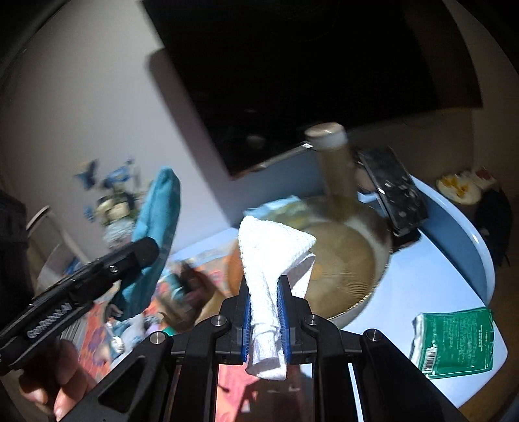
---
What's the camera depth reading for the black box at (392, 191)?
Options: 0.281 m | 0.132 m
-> 0.281 m
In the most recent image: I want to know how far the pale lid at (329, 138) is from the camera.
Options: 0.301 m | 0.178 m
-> 0.301 m
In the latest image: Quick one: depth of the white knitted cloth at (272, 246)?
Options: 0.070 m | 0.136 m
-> 0.136 m
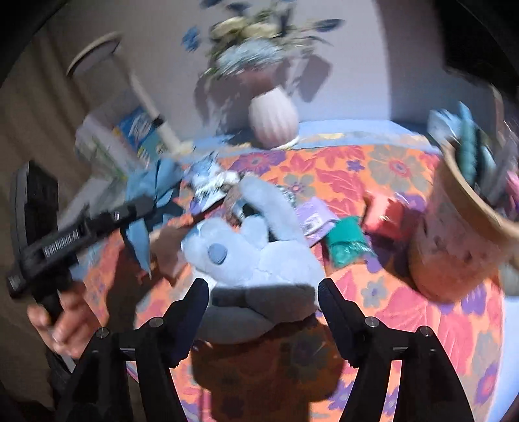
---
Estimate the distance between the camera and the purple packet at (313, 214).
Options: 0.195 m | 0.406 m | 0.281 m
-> 0.195 m
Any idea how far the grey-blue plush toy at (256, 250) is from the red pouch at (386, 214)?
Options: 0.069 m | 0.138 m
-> 0.138 m
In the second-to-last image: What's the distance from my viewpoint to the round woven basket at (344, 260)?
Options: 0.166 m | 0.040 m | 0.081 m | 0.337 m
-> 0.337 m
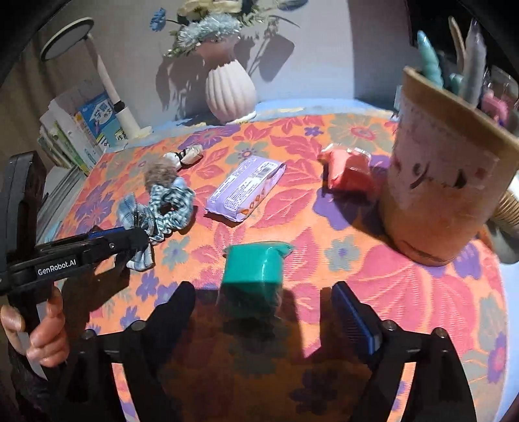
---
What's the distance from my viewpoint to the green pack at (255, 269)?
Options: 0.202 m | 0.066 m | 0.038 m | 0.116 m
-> 0.116 m
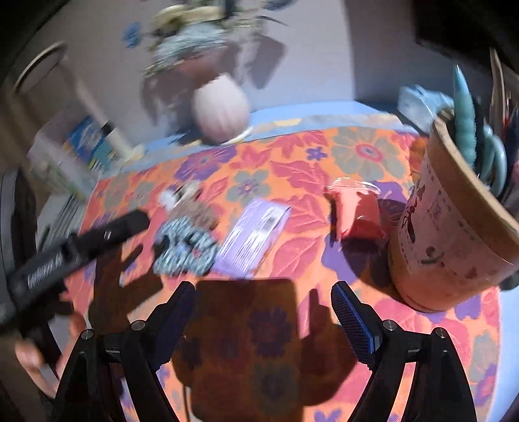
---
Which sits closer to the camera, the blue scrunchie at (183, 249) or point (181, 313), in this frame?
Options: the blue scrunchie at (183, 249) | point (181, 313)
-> point (181, 313)
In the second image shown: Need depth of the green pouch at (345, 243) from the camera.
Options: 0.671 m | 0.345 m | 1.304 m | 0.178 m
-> 0.178 m
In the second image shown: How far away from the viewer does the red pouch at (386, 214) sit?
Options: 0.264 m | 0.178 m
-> 0.178 m
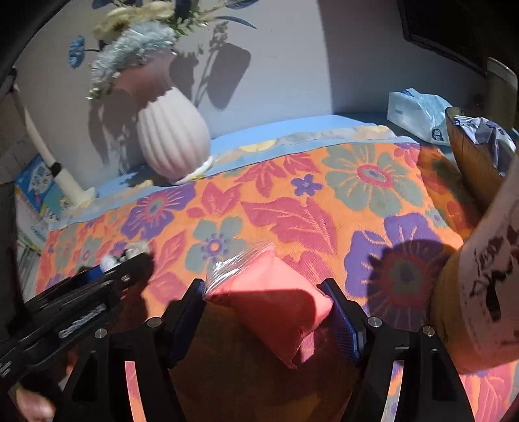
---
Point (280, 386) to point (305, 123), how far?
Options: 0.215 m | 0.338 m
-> 0.338 m
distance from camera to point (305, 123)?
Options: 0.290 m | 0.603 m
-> 0.290 m
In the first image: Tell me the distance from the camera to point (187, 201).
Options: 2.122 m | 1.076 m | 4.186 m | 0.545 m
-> 0.545 m
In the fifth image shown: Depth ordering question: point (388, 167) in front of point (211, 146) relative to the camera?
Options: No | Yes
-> Yes
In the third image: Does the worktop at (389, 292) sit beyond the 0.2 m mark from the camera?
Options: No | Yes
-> No
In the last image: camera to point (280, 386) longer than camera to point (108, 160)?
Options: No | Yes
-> No
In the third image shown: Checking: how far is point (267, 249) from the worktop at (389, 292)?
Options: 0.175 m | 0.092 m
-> 0.092 m
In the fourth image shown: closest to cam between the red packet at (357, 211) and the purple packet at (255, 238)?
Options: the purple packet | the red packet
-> the red packet
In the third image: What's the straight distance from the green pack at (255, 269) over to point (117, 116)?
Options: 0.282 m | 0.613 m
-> 0.613 m
